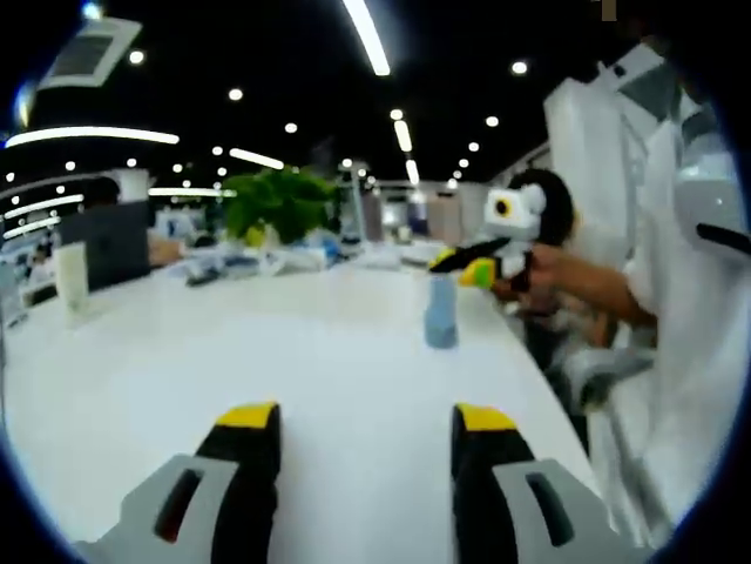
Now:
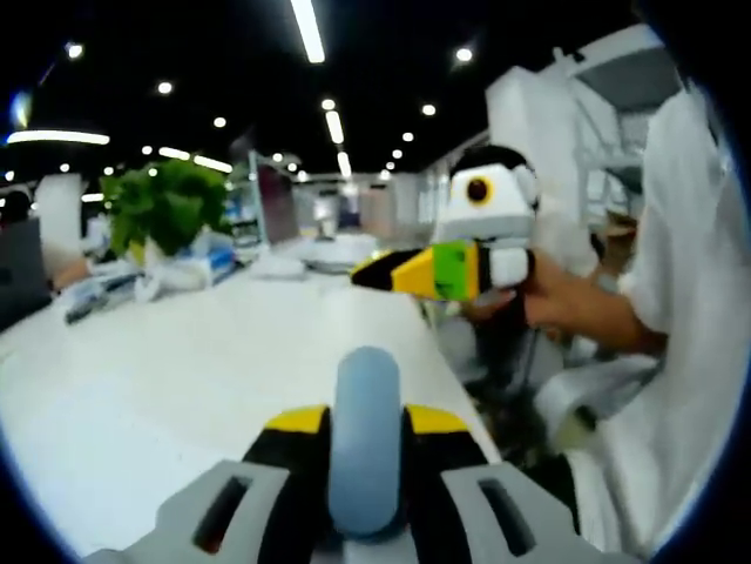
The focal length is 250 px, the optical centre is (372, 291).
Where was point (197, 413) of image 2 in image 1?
[362, 323]
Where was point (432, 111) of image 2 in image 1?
[495, 122]
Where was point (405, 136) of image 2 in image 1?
[471, 146]
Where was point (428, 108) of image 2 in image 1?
[492, 120]
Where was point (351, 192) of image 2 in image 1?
[419, 199]
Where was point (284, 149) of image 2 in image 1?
[354, 155]
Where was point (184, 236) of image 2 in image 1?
[302, 229]
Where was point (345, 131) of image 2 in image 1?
[413, 139]
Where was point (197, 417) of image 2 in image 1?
[363, 325]
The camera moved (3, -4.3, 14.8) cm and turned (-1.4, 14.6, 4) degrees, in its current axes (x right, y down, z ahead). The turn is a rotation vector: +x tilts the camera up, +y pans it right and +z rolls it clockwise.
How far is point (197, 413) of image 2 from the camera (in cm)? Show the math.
In image 1: (362, 323)
Lens distortion: too large to triangulate
Depth by eye: about 11.2 cm
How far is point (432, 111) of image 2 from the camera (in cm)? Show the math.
In image 1: (495, 122)
Lens distortion: too large to triangulate
Depth by eye: about 307.4 cm
